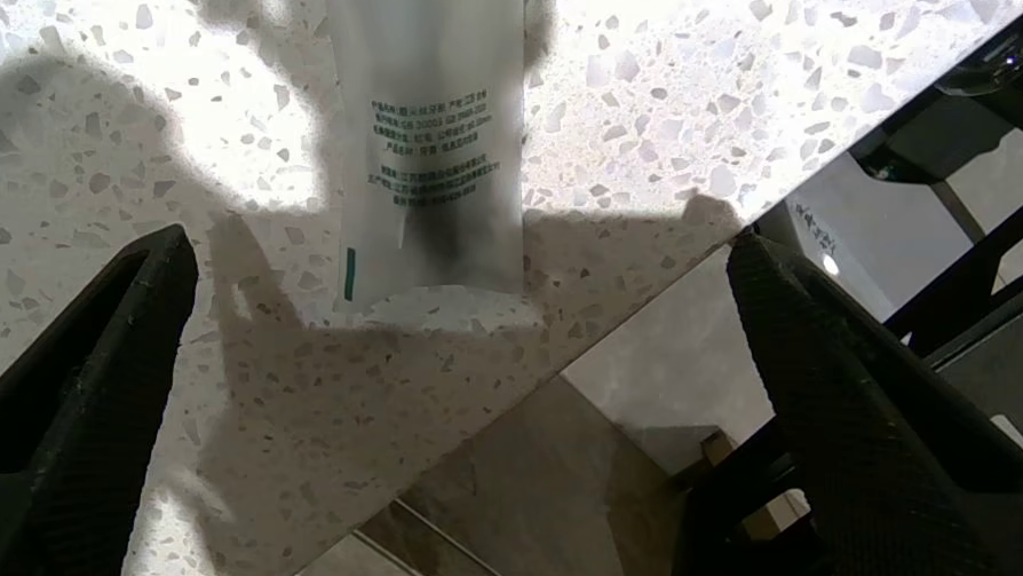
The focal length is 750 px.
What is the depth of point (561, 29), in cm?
12.8
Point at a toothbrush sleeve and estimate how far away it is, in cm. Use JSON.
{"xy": [426, 103], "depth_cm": 11.6}
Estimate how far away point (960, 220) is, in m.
0.811
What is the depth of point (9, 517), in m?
0.071
